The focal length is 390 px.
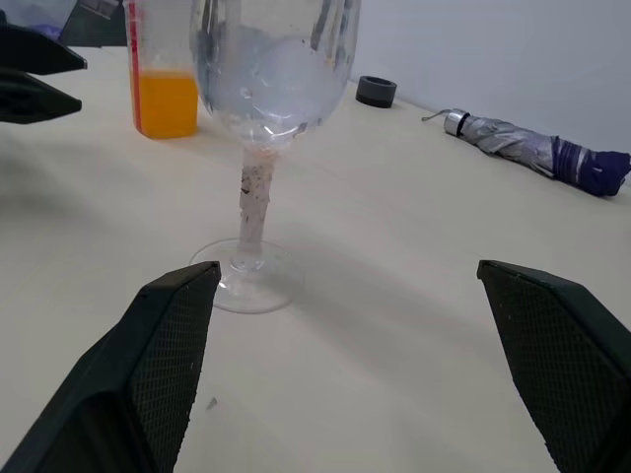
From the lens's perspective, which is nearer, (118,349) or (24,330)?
(118,349)

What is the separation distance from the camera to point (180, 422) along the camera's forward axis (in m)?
0.08

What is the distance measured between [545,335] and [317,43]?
0.425ft

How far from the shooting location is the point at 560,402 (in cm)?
7.1

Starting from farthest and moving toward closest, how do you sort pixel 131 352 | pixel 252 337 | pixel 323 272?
pixel 323 272 > pixel 252 337 > pixel 131 352

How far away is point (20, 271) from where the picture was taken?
7.92 inches

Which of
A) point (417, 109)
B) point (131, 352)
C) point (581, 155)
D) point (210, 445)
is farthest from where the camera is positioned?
point (417, 109)

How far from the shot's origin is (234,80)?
0.510ft

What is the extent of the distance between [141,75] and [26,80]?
13.8 centimetres

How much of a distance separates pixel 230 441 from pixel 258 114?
13.1 centimetres

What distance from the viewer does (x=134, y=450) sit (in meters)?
0.06

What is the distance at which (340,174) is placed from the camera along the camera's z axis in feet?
1.26

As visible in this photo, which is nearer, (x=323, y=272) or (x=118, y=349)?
(x=118, y=349)

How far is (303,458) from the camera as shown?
0.14m

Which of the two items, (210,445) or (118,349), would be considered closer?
(118,349)

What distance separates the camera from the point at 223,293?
21.4 cm

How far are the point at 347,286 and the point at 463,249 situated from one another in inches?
4.64

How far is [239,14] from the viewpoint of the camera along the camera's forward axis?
0.14 m

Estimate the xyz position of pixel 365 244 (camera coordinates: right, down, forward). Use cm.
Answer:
(4.0, 0.5, 28.4)

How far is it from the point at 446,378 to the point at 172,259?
6.54 inches

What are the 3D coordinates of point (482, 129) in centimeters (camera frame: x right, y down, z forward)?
(24.1, -15.3, 54.0)

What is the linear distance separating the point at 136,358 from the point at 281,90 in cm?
12.6

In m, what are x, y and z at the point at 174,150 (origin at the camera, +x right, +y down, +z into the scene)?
(-0.128, -0.083, 0.362)
